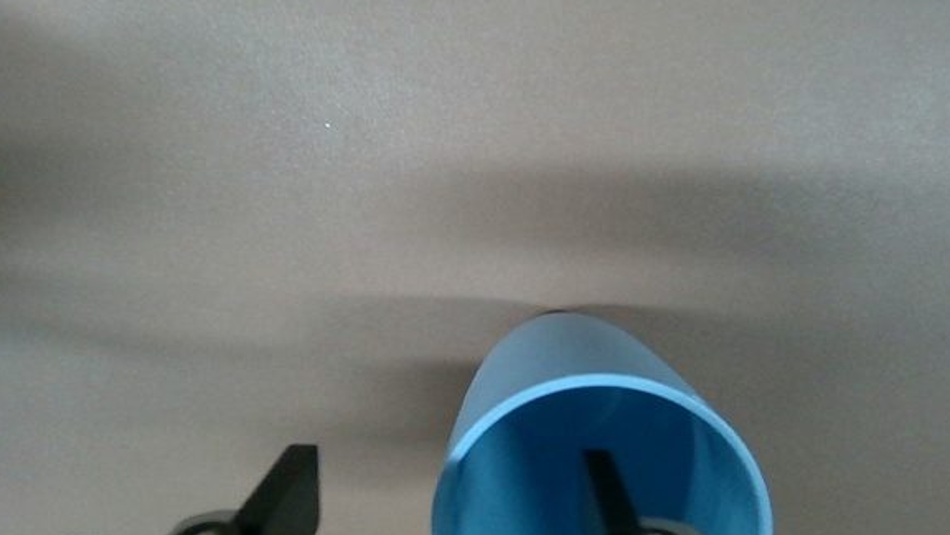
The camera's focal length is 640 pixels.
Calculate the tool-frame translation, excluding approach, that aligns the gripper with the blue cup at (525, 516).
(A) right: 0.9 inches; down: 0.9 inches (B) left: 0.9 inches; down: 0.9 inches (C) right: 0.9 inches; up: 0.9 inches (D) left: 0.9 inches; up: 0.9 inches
A
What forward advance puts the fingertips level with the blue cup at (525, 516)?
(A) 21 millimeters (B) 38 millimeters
B
